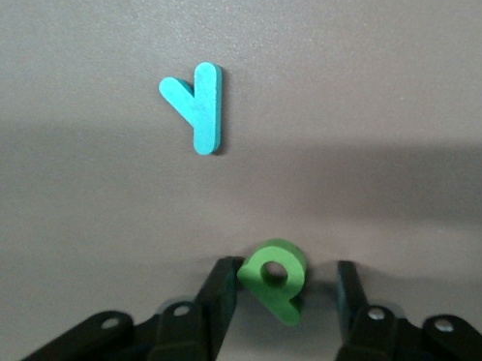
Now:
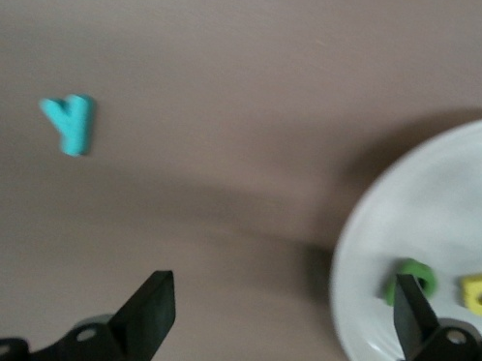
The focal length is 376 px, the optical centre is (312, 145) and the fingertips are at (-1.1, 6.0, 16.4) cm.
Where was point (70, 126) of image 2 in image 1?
[201, 112]
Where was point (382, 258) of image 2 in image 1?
out of view
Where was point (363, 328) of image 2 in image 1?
out of view
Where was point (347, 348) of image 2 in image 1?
out of view
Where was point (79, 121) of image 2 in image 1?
[210, 101]
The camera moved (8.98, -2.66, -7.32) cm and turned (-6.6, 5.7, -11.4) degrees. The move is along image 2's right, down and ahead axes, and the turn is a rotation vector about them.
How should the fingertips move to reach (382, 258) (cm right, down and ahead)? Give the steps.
Same point in image 1: out of view, so can't triangulate
Estimated depth ≈ 22.4 cm
Right of the camera = (x − centre x) × depth / focal length = (382 − 312) × 22.4 / 376 = 4.2 cm
Down from the camera = (y − centre y) × depth / focal length = (258 − 145) × 22.4 / 376 = 6.7 cm
Offset = (right, down, depth) − fingertips = (4.2, 6.7, 22.4) − (-1.1, 6.0, 16.4) = (5.3, 0.7, 6.0) cm
Is that point where the fingertips would close? no
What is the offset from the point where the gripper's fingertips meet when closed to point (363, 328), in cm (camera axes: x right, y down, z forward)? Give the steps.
Same point in image 1: out of view, so can't triangulate
Estimated depth ≈ 22.8 cm
Right of the camera = (x − centre x) × depth / focal length = (363 − 312) × 22.8 / 376 = 3.1 cm
Down from the camera = (y − centre y) × depth / focal length = (328 − 145) × 22.8 / 376 = 11.1 cm
Offset = (right, down, depth) − fingertips = (3.1, 11.1, 22.8) − (-1.1, 6.0, 16.4) = (4.2, 5.1, 6.4) cm
Is that point where the fingertips would close? no
